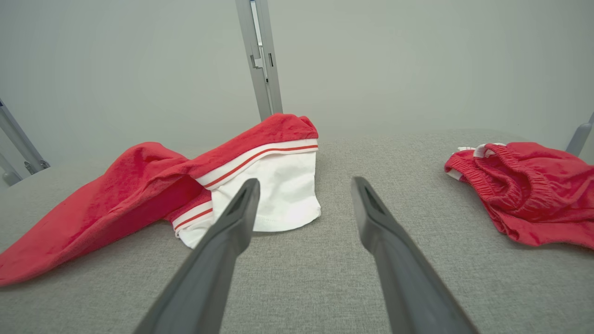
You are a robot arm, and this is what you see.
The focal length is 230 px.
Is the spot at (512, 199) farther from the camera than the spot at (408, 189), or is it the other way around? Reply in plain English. Probably the spot at (408, 189).
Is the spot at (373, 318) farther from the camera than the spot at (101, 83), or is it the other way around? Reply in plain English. Probably the spot at (101, 83).
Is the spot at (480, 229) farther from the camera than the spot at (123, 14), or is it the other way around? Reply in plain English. Probably the spot at (123, 14).
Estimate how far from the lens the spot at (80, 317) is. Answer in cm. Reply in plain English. 19.2 cm or so.
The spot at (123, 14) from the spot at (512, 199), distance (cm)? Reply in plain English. About 91.6 cm, straight-line.
